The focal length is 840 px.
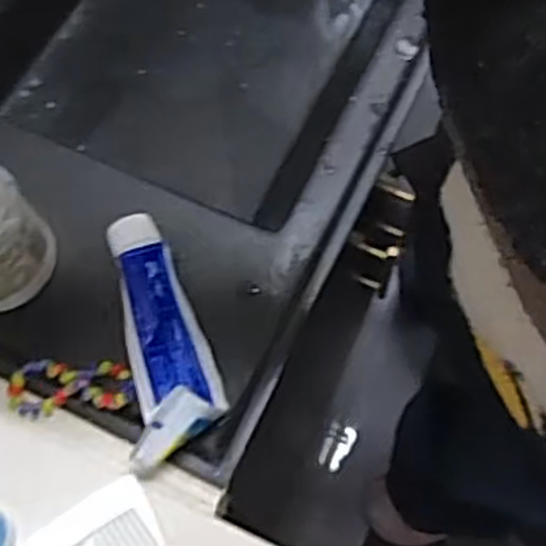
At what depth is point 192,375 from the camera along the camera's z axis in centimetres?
57.5

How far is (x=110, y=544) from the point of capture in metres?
0.459

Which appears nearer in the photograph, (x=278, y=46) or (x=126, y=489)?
(x=126, y=489)

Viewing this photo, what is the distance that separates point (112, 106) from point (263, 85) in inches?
5.57

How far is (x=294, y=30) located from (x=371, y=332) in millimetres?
767

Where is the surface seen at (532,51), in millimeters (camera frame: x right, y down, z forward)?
(71, -61, 222)

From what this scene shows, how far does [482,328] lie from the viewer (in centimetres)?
37.5

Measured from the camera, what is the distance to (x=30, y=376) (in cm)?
56.6

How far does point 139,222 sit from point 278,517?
3.985 feet

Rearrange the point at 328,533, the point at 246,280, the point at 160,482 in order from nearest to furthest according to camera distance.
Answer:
the point at 160,482
the point at 246,280
the point at 328,533

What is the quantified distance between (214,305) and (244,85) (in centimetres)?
27.6

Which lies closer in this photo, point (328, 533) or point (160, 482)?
point (160, 482)

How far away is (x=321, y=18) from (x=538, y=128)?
602 millimetres

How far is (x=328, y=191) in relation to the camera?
0.615 m

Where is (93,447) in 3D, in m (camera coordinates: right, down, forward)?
(-0.113, 0.109, 0.549)

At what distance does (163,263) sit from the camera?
23.03 inches

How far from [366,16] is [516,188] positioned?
58.7 centimetres

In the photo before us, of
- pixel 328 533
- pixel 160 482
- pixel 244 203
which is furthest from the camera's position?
pixel 328 533

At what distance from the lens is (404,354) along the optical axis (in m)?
1.335

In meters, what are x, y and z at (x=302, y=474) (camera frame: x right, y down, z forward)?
(0.061, 0.403, 1.730)

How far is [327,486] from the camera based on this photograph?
1.725m

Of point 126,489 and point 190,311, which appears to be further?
point 190,311

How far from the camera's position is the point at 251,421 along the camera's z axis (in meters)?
0.569
